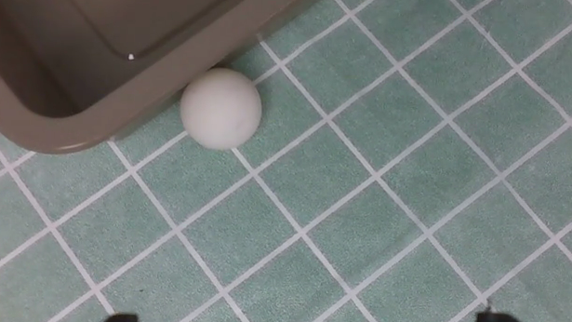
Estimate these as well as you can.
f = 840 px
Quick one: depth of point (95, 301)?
0.404m.

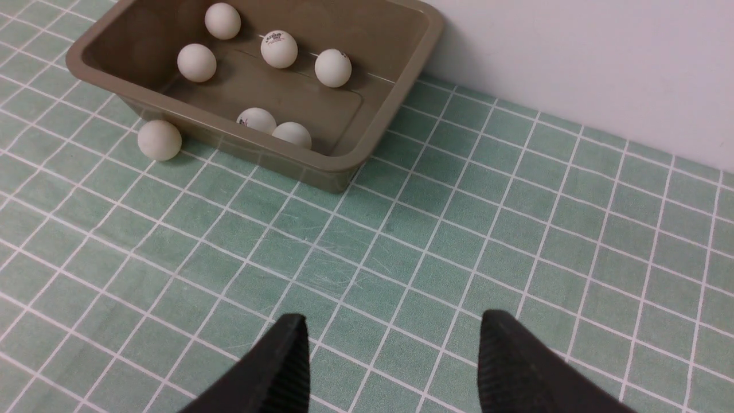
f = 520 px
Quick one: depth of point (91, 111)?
0.574m.

